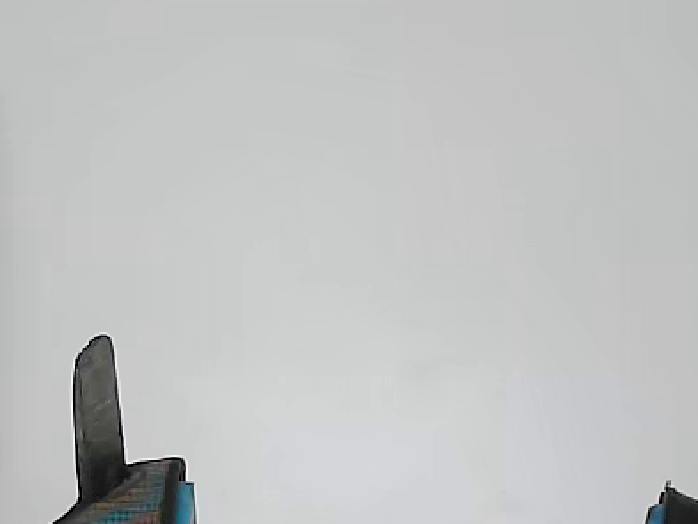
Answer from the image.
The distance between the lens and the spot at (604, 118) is 32.9 cm.
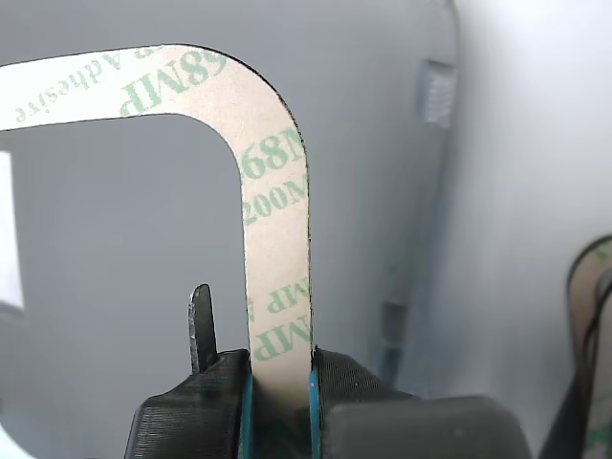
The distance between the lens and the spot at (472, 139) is 22.0 cm.
